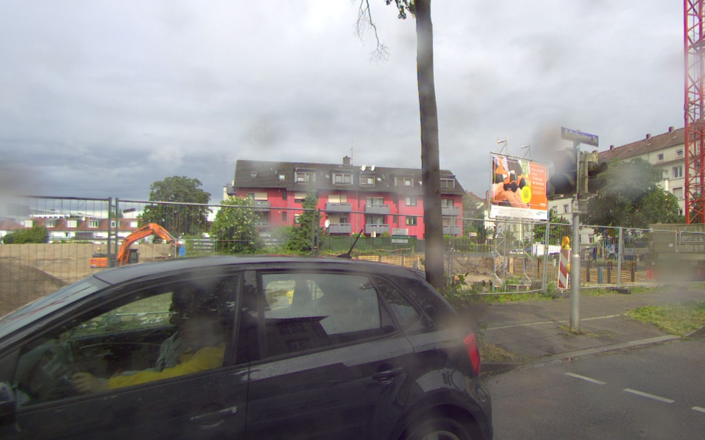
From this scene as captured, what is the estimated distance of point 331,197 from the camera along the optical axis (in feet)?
209

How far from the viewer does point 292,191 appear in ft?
203

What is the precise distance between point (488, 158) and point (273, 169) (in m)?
53.2

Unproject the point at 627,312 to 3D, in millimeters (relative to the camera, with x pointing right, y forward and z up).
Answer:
(5723, 8952, -1848)

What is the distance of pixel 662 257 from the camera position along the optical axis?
26116 mm

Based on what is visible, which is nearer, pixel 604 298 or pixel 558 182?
pixel 558 182

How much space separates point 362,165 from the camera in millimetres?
69732

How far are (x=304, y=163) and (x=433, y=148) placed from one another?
62150 mm

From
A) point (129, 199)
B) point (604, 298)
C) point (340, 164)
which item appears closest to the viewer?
point (129, 199)

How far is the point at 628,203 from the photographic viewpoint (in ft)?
135

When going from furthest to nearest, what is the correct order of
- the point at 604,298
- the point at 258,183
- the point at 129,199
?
the point at 258,183, the point at 604,298, the point at 129,199

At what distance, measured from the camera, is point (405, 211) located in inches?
384

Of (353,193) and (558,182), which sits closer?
(558,182)

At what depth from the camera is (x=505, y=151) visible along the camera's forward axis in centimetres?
1497

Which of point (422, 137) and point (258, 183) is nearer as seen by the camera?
point (422, 137)

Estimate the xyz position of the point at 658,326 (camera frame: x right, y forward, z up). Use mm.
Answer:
(5793, 8104, -1927)

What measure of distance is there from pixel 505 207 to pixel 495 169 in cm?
130

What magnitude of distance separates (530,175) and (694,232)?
15535 mm

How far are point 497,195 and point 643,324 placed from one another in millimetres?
7079

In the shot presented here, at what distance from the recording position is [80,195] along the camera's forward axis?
23.0ft

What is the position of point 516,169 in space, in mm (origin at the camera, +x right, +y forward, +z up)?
(5619, 15094, 1675)

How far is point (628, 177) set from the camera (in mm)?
41472

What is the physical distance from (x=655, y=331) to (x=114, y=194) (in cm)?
960
